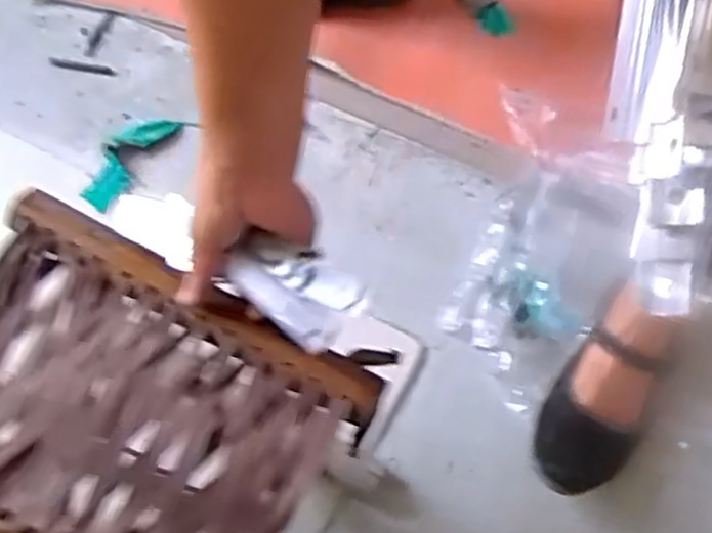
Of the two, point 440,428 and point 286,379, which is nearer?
point 286,379

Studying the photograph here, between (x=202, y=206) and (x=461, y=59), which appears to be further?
(x=461, y=59)

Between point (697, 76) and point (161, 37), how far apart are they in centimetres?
90.8

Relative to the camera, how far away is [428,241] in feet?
2.99

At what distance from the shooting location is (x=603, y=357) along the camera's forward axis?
2.466ft

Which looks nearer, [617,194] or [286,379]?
[286,379]

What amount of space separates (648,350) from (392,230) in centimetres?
30.9

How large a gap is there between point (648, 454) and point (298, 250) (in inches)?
17.35

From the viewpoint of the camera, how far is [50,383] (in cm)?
55.4

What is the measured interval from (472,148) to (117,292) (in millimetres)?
516

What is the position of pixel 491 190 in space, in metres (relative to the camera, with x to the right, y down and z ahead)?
(0.155, -0.085, 0.932)

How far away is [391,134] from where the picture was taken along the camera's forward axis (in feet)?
3.20

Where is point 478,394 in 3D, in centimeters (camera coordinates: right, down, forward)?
(12.6, 13.2, 81.4)

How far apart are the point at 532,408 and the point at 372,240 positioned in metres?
0.26

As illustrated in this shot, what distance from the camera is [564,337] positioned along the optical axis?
81.0 cm

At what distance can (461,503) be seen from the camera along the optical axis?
2.504ft

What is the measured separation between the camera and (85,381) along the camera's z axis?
1.808ft

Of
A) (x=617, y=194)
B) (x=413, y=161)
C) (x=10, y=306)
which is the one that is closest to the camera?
(x=10, y=306)

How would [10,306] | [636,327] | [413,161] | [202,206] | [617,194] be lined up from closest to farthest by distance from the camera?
[202,206]
[10,306]
[636,327]
[617,194]
[413,161]

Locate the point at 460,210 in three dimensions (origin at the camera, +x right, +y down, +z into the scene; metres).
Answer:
(0.120, -0.063, 0.932)

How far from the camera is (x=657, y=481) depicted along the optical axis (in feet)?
2.47

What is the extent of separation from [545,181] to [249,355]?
0.44 metres

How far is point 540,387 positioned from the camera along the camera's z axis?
0.80m
